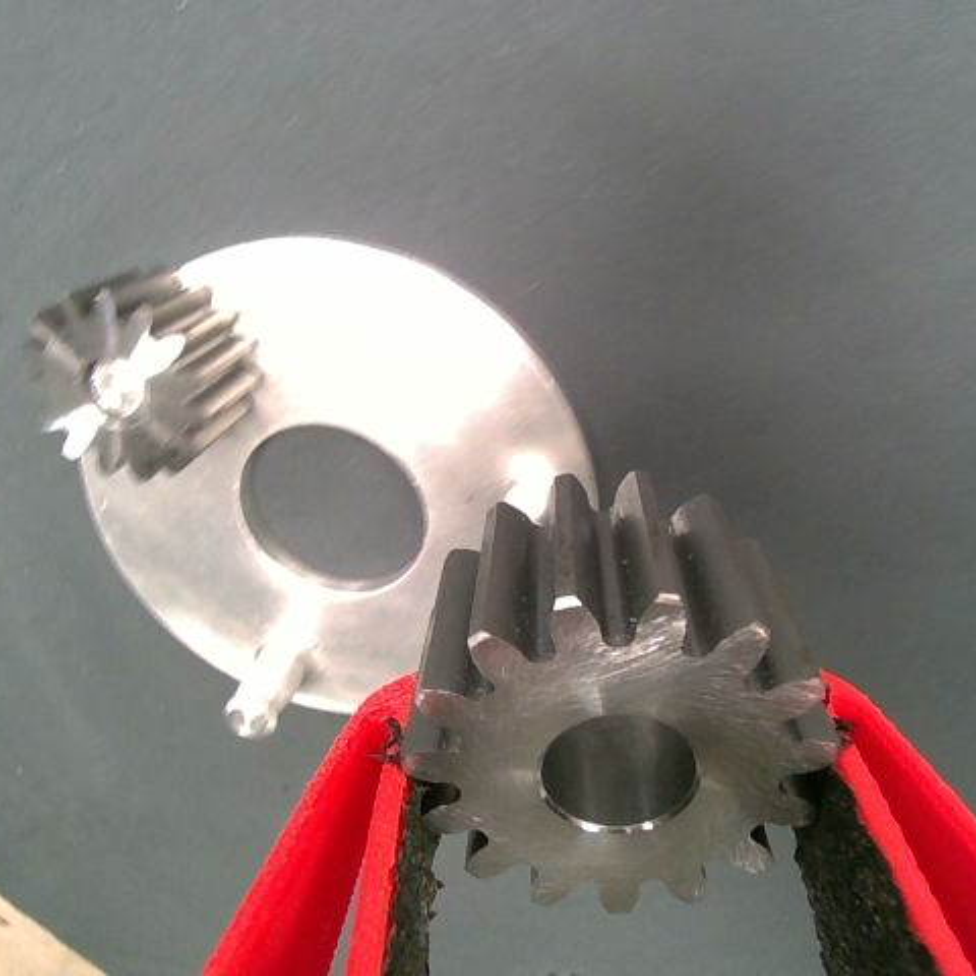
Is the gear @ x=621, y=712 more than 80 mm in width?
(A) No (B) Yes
A
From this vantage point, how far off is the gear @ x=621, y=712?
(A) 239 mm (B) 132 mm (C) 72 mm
C
